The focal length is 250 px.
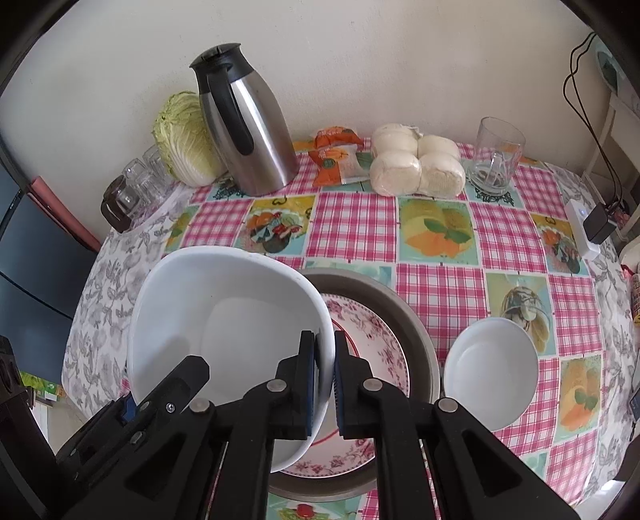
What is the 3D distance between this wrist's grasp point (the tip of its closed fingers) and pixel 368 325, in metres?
0.110

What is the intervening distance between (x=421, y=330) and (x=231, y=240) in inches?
12.21

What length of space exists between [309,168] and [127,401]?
44.1 cm

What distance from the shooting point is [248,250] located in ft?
1.176

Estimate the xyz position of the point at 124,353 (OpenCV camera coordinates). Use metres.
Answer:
(-0.348, 0.141, 0.320)

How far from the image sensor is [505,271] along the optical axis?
0.264 meters

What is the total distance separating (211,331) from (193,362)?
0.114 feet

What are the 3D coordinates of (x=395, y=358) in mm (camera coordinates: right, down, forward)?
(69, 75, 204)

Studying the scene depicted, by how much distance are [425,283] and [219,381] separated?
25.1 cm

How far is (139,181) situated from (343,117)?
0.470 m

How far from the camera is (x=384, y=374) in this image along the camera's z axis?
0.694ft

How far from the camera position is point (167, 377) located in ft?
0.341

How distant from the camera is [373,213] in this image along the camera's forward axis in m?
0.342

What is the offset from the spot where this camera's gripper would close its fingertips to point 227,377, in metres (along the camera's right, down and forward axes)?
(-0.063, 0.033, 0.019)

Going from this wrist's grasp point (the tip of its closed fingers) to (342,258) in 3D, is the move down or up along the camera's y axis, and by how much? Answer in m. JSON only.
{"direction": "up", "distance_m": 0.058}

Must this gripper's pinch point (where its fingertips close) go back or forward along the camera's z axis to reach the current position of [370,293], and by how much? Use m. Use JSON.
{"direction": "forward", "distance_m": 0.102}

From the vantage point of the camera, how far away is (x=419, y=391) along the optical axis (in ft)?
0.588

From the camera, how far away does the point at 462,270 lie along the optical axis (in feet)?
0.919

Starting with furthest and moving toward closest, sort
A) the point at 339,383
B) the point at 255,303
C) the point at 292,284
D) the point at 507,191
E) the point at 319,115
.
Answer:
the point at 319,115 → the point at 507,191 → the point at 255,303 → the point at 292,284 → the point at 339,383

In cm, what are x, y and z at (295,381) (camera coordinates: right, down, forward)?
(-0.8, 3.8, 8.2)

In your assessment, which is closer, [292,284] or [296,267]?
[292,284]

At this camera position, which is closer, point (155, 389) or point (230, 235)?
point (155, 389)

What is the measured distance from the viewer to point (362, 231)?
33.5cm

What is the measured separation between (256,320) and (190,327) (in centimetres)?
4.5

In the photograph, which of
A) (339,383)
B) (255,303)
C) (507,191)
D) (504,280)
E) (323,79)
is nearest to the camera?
(339,383)

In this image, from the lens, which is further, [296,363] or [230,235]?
[230,235]

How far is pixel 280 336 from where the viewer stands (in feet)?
0.488
